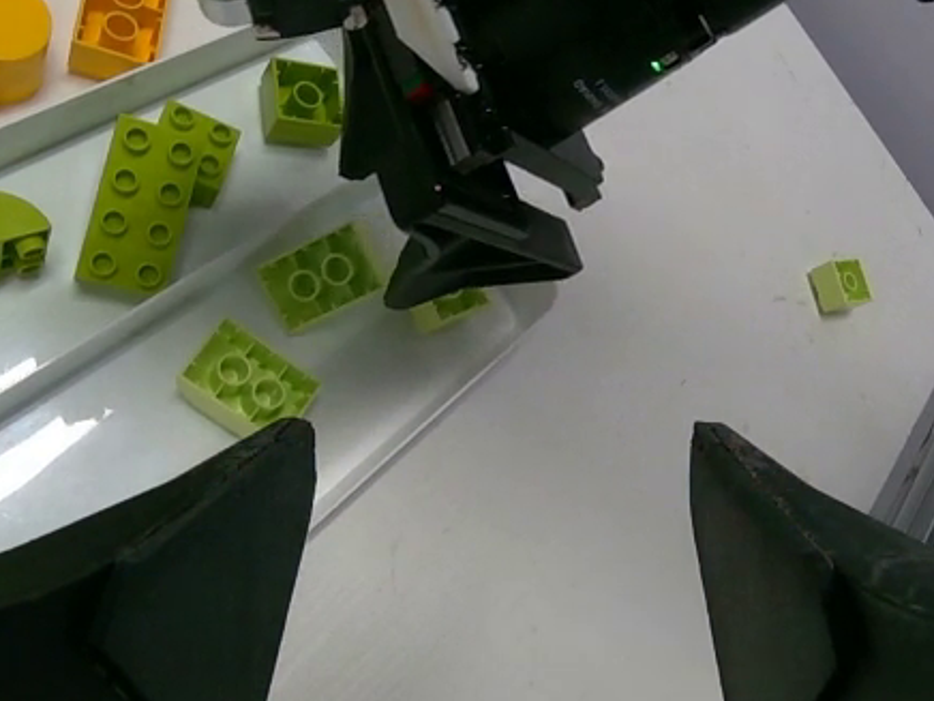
Laterally, the white tray seen at column 22, row 406 lies away from the gripper tips by 178 millimeters to the left.
The lateral shift required before the jaws line up with the lime green lego seen at column 240, row 384 is 107 millimeters to the left.
Counting only the direction the gripper points, the lime green lego seen at column 240, row 384 is ahead of the jaw tips by 112 millimeters.
The remaining forward travel before the fingers are even with the white tray seen at column 22, row 406 is 91 millimeters.
